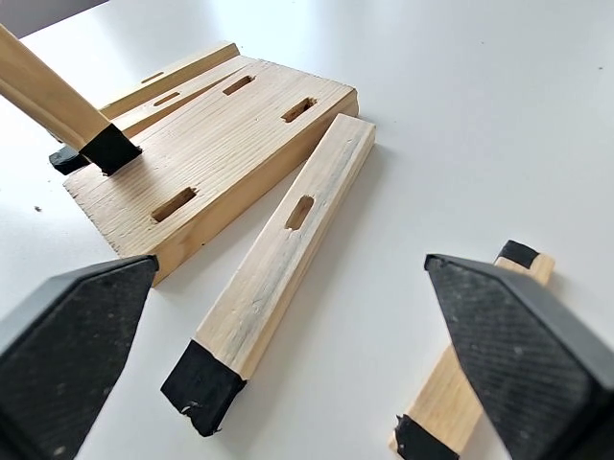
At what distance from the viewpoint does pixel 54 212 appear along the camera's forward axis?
0.251 metres

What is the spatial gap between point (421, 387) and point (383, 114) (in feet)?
0.732

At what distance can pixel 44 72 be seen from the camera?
18.3cm

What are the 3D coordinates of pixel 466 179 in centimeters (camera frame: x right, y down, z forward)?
(11.5, -4.7, 20.4)

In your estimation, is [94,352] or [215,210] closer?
[94,352]

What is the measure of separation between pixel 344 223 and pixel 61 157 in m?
0.258

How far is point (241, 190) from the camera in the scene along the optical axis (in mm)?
208

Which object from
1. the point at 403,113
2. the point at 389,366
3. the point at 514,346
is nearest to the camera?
the point at 514,346

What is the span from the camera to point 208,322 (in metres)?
0.154

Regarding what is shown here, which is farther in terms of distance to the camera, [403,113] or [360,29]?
[360,29]

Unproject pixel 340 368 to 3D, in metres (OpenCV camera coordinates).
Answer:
(0.020, 0.062, 0.148)

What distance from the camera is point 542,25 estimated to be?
0.299 m

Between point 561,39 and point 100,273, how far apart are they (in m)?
0.423

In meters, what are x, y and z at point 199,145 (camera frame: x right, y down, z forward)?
(-0.082, -0.081, 0.232)

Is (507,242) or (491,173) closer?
(507,242)

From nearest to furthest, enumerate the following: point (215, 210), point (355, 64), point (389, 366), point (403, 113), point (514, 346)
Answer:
point (514, 346) → point (389, 366) → point (215, 210) → point (403, 113) → point (355, 64)

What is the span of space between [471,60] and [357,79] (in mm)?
110

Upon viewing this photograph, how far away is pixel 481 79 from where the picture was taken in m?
0.266

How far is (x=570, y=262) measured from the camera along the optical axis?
0.159m

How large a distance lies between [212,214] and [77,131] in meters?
0.112

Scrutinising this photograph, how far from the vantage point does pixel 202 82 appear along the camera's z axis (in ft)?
0.968

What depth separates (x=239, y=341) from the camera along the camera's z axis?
14.7 cm

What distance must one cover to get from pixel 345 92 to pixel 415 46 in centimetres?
14.6
